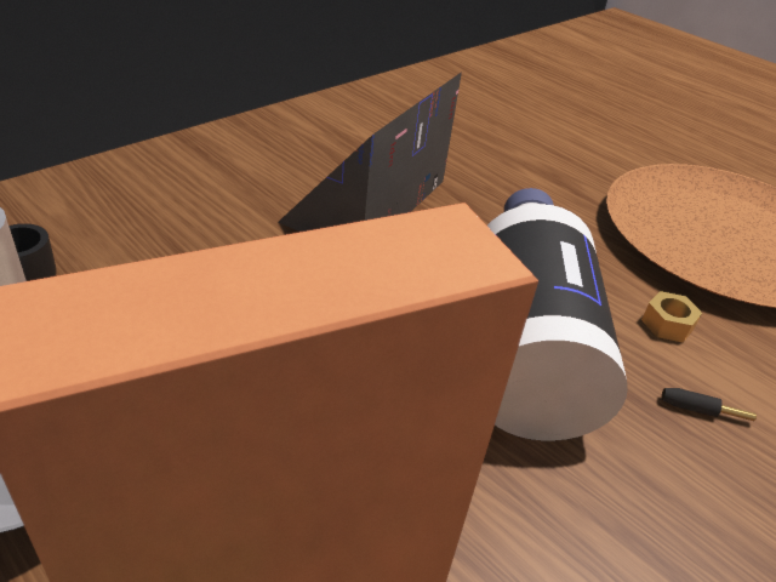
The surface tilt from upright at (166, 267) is 90°.
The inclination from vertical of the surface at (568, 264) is 81°.
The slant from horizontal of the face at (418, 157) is 90°.
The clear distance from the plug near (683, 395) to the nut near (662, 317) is 1.8 inches.
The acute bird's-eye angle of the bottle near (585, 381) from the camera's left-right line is 85°.
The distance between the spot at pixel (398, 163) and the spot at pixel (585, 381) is 7.1 inches.
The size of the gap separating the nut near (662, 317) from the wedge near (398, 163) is 6.4 inches.
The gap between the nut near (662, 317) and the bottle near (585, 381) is 1.6 inches.
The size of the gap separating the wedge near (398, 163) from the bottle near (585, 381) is 2.5 inches.
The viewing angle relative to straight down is 50°.
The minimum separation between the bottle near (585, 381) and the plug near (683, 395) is 1.6 inches.
